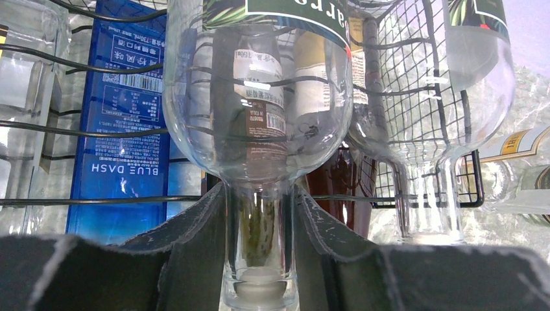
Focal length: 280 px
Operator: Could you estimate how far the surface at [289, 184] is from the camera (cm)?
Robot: About 12.5 cm.
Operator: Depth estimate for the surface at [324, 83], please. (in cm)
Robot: About 11.4 cm.
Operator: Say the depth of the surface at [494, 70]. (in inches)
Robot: About 5.2 in.
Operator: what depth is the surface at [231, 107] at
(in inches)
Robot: About 4.2 in.
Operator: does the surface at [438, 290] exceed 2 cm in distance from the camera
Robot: Yes.
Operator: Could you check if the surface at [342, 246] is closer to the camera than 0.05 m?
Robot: No.
